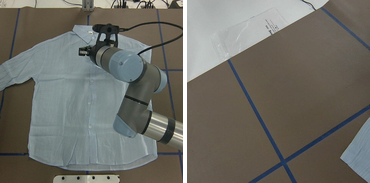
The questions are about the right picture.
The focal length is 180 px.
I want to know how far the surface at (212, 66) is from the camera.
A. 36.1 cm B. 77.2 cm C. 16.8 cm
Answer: B
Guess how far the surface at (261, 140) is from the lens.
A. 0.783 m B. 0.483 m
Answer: B
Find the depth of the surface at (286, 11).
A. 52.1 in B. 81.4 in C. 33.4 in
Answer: C
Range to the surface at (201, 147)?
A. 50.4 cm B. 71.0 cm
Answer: A
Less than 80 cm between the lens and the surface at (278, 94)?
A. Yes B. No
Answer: A
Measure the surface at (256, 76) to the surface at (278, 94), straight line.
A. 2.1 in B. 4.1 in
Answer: B
